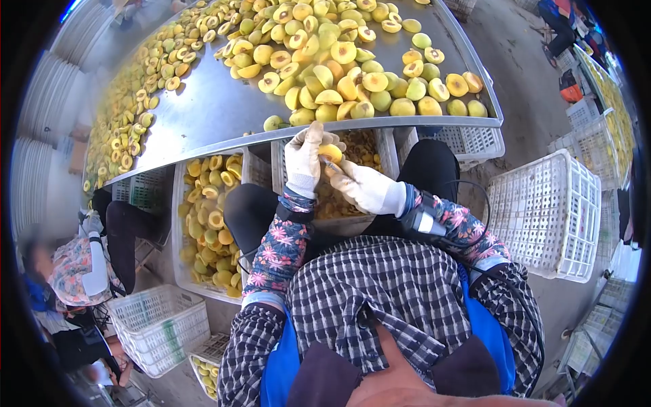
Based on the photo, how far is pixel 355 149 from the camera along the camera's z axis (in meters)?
0.755

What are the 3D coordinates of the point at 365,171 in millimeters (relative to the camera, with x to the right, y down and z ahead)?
(58, -38, 327)

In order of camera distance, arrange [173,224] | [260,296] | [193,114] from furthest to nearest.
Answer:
1. [173,224]
2. [193,114]
3. [260,296]

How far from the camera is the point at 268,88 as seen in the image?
46.1cm

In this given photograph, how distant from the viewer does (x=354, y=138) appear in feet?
2.613

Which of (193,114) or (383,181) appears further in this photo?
(193,114)

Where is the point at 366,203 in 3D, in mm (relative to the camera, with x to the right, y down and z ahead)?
(57, 12, 313)

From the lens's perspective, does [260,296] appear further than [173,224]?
No

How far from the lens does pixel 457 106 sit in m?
0.401

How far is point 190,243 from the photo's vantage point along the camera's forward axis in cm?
69.5

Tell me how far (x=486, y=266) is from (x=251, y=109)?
0.623m

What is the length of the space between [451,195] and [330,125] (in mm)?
313

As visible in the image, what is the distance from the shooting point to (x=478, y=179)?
73.7 cm

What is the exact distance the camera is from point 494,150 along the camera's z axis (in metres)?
0.552

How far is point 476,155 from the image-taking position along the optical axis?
1.778ft

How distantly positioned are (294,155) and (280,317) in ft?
0.802

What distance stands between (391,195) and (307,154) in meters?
0.141

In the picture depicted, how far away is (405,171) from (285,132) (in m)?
0.291

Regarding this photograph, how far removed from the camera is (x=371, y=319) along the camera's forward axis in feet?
0.666

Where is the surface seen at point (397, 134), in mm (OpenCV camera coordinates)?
(200, -176, 562)

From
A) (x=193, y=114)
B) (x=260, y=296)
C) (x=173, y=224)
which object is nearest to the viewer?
(x=260, y=296)

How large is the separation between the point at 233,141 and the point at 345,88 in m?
0.280

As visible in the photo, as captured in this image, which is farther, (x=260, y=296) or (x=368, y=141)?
(x=368, y=141)
